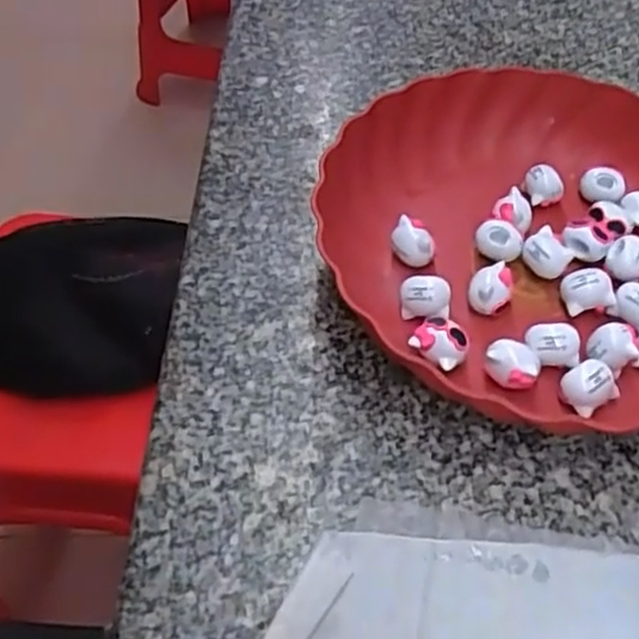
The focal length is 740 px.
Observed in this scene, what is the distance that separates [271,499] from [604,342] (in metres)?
0.17

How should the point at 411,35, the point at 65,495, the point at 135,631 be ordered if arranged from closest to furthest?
the point at 135,631 < the point at 411,35 < the point at 65,495

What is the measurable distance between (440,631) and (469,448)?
0.08 meters

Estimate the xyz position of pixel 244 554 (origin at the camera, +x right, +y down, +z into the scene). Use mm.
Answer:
(-30, 94, 315)

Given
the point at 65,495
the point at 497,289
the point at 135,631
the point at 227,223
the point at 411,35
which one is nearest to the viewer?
the point at 135,631

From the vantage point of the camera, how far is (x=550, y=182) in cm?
42.3

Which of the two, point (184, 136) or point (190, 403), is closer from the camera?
point (190, 403)

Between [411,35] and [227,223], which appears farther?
[411,35]

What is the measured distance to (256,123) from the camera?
0.48 m

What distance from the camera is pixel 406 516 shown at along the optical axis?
32.4 centimetres

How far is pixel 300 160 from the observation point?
462mm

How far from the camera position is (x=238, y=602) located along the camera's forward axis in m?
0.30

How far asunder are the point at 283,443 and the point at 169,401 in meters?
0.06

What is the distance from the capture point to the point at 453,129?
17.83 inches

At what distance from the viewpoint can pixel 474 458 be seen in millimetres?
340

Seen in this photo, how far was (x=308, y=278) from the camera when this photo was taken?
40.4 centimetres

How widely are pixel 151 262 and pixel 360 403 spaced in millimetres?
353

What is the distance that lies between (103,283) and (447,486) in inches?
16.69

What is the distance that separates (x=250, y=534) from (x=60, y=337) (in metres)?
0.41

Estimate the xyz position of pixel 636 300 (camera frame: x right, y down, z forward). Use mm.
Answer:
(162, -10, 369)

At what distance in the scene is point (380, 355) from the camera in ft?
1.22

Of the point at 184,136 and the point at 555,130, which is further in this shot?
the point at 184,136

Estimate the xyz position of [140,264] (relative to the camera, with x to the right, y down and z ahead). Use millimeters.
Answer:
(-154, -49, 657)
